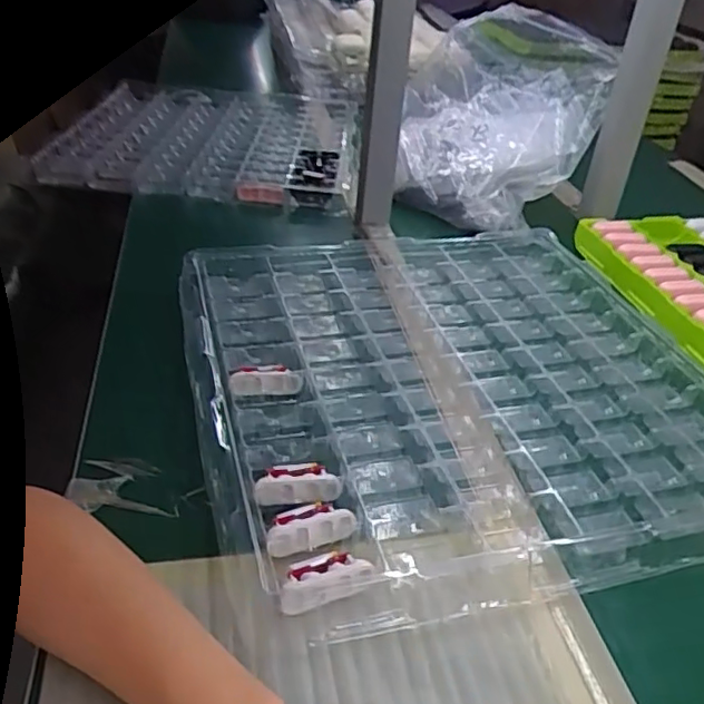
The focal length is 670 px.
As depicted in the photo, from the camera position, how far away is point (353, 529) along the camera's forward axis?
45.9 centimetres

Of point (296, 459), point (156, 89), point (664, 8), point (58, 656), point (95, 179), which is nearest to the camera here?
point (58, 656)

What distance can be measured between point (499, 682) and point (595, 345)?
1.217ft

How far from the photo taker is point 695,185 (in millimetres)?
1206

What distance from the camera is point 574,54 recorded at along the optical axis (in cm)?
99.6

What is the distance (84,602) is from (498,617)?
25.1cm

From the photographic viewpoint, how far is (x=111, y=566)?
1.273 feet

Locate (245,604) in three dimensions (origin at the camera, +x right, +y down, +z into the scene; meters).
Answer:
(-0.066, 0.157, 0.416)

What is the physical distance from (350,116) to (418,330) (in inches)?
26.59

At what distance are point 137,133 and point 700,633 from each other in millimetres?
1048

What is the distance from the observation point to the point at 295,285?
2.411 feet

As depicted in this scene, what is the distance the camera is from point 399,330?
683mm

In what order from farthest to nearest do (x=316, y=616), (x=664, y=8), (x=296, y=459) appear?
(x=664, y=8) > (x=296, y=459) > (x=316, y=616)

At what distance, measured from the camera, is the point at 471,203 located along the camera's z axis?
0.919 metres

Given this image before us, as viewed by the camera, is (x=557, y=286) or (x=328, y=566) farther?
(x=557, y=286)

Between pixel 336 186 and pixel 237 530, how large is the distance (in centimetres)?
60.2

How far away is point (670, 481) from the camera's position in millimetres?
525

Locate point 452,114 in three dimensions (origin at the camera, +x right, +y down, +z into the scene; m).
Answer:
(0.149, -0.352, 0.991)

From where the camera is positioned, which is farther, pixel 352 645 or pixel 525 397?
pixel 525 397

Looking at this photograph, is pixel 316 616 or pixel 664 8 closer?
pixel 316 616

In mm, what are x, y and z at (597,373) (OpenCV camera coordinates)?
(230, 20, 627)

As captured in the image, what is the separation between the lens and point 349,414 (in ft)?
1.870

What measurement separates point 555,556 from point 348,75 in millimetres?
1096
